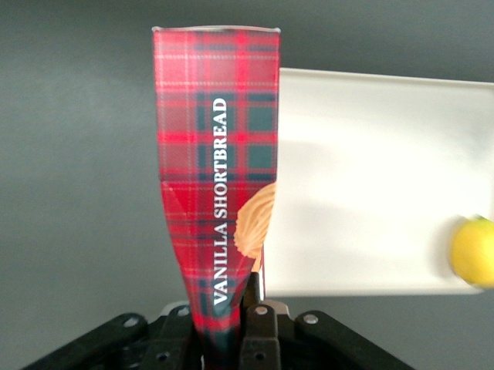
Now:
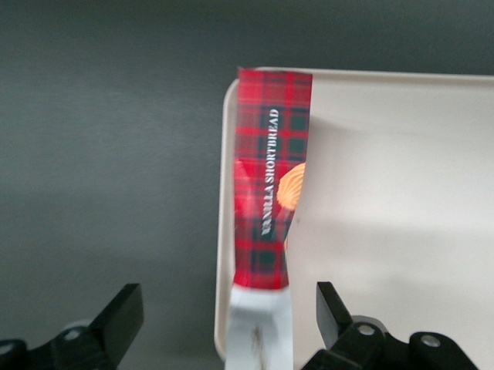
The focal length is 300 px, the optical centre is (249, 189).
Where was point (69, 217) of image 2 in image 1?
[82, 182]
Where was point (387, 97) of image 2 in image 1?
[328, 88]
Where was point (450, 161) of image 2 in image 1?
[370, 136]
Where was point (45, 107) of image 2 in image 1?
[57, 92]
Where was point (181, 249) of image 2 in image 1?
hidden
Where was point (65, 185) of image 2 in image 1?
[78, 156]
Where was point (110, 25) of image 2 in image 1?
[111, 24]
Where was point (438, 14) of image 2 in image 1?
[363, 27]
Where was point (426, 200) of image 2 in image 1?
[354, 163]
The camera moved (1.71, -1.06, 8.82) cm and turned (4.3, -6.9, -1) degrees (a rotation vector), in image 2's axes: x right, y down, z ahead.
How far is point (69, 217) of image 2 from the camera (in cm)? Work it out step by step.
Same point in image 1: (82, 182)
Lens distortion: small
Without the rotation = (82, 182) rotated by (-4.3, 6.9, 1) degrees = (126, 202)
Parallax in x = 126 - 69 = 57 px
Pixels from centre = 126 - 249 = -123 px
Depth = (focal length × move right - pixels from centre × move ahead) / parallax = (300 × 1.71 - (-123) × 8.82) / 57 = (513 - (-1084.86)) / 57 = 1597.86 / 57 = 28.0 cm
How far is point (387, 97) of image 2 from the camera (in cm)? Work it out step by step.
Same point in image 1: (328, 88)
Lens distortion: small
Without the rotation = (328, 88) rotated by (-4.3, 6.9, 1) degrees = (367, 111)
Parallax in x = 367 - 387 = -20 px
Pixels from centre = 367 - 249 = 118 px
Depth = (focal length × move right - pixels from centre × move ahead) / parallax = (300 × 1.71 - 118 × 8.82) / (-20) = (513 - 1040.76) / (-20) = -527.76 / (-20) = 26.4 cm
